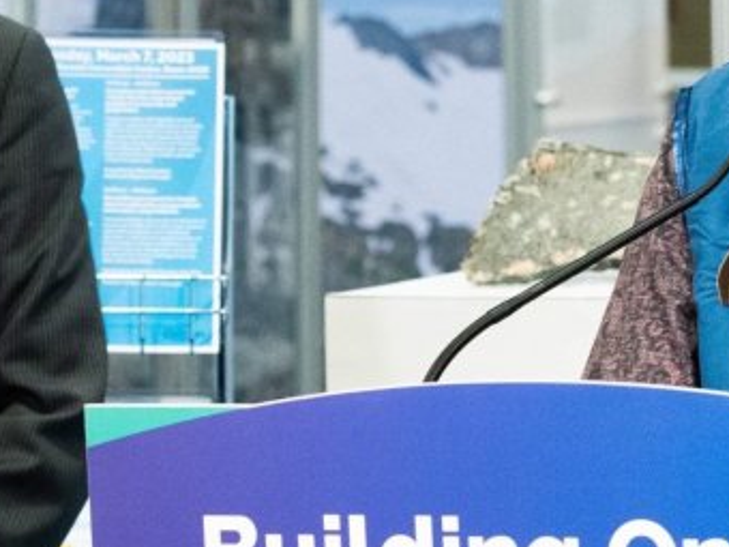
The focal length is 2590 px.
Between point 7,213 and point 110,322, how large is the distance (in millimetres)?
1486

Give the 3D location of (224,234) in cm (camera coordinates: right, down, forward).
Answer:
(-20, -6, 370)

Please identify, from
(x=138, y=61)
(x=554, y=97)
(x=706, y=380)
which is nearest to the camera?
(x=706, y=380)

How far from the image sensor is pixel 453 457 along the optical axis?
120 centimetres

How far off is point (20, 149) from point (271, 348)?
14.6ft

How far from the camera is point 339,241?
6.74m

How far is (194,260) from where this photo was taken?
372 cm

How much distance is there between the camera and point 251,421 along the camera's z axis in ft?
4.07

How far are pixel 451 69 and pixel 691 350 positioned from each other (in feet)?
16.1

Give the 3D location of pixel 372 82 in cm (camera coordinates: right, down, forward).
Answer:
(2, -50, 674)

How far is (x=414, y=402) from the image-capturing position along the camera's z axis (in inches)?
47.6

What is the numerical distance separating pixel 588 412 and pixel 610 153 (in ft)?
9.09

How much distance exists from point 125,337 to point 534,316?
0.60 metres

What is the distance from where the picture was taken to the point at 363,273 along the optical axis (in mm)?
6762

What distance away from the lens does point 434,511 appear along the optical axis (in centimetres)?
120

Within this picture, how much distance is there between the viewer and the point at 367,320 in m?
3.73

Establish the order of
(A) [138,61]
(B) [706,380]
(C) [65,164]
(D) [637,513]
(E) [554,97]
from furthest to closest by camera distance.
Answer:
(E) [554,97]
(A) [138,61]
(C) [65,164]
(B) [706,380]
(D) [637,513]

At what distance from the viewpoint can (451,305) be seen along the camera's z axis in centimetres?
372

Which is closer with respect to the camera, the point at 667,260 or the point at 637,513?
the point at 637,513

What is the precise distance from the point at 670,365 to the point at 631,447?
64 centimetres

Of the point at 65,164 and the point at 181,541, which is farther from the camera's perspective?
the point at 65,164

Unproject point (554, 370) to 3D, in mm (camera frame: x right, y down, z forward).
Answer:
(260, 132, 3537)

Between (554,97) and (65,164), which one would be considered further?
(554,97)
